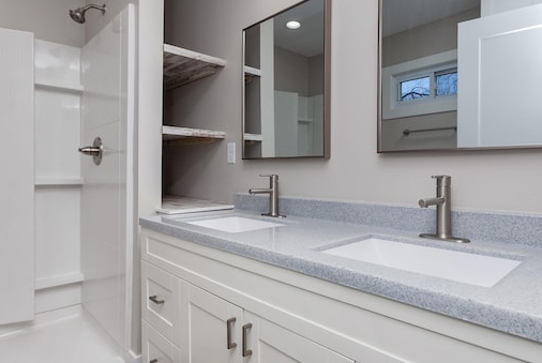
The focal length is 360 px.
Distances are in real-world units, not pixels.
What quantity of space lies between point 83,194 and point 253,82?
1.44 metres

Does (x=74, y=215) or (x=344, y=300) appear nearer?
(x=344, y=300)

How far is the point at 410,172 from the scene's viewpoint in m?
1.24

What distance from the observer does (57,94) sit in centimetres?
235

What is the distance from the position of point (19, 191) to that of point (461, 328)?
7.70 ft

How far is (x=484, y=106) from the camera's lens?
105cm

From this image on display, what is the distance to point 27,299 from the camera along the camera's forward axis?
2138 mm

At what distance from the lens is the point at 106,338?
2.08 meters

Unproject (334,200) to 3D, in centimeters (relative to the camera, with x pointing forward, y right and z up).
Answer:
(143, 25, -8)

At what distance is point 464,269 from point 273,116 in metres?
1.06

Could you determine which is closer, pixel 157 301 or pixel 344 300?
pixel 344 300

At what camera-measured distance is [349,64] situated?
55.3 inches

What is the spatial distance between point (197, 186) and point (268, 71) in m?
0.89

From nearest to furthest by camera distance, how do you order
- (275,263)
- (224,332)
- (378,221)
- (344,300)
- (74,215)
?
(344,300) → (275,263) → (224,332) → (378,221) → (74,215)

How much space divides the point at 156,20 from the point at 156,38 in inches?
3.3

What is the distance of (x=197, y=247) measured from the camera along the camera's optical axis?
3.90 ft

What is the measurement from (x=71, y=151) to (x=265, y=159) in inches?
58.1

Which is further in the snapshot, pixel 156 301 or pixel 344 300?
pixel 156 301

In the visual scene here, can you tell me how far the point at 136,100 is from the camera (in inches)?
68.4

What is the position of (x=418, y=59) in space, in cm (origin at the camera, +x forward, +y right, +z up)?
(121, 49, 41)

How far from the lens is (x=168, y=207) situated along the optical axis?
5.88 feet

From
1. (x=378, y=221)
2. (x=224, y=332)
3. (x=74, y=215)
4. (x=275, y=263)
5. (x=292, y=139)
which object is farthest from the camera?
(x=74, y=215)

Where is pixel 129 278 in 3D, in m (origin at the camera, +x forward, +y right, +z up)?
(1.78, -0.71, -0.48)
